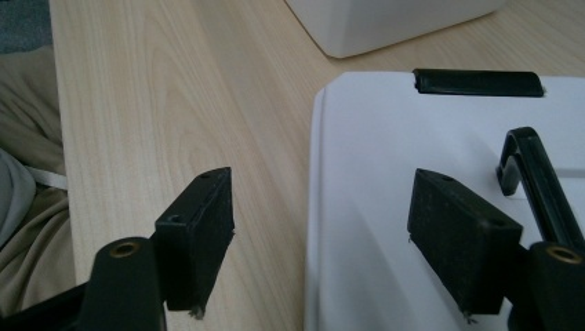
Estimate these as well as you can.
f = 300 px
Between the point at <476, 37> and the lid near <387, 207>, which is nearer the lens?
The lid near <387, 207>.
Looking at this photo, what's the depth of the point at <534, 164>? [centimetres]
About 9.6 cm.
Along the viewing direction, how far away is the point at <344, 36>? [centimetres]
About 18.9 cm.
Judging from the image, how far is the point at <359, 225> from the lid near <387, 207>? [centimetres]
About 1.5 cm.
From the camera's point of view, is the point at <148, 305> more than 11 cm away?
No.
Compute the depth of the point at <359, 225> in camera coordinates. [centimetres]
About 13.1 cm.
